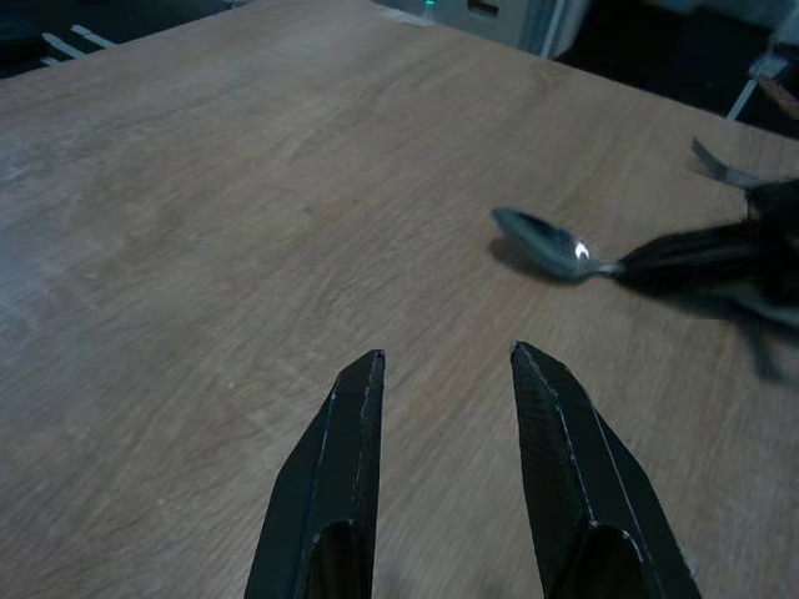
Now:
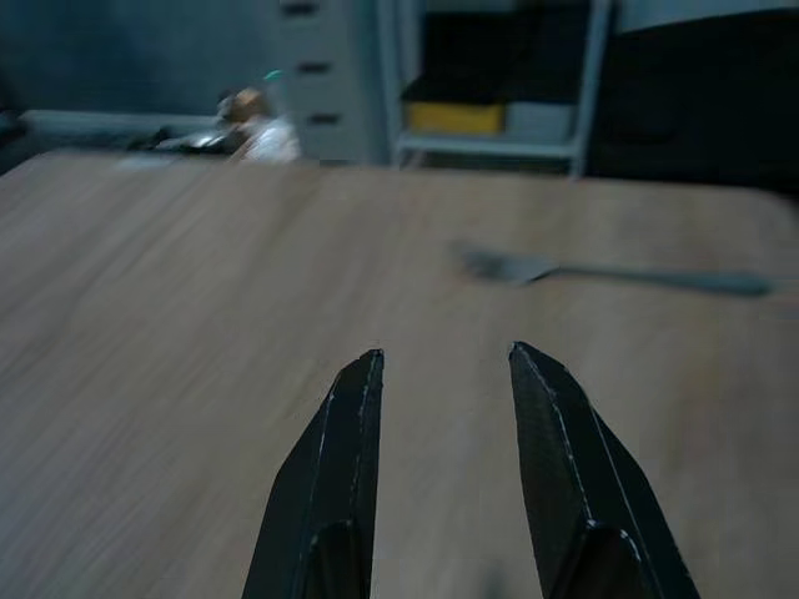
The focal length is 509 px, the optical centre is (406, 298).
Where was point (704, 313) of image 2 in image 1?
out of view
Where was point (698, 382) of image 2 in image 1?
out of view
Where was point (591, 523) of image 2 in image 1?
on the gripper
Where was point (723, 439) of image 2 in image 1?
out of view
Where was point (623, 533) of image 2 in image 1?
on the gripper
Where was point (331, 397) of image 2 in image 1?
on the gripper
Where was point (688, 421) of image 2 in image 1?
out of view
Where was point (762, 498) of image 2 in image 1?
out of view
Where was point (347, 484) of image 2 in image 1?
on the gripper
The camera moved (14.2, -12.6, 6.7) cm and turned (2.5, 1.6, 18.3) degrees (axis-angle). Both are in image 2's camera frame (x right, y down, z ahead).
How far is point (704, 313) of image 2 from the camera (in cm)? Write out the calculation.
In image 1: out of view, so can't triangulate
Depth ≈ 25.7 cm
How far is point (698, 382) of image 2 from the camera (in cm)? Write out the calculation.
In image 1: out of view, so can't triangulate
Depth ≈ 22.9 cm
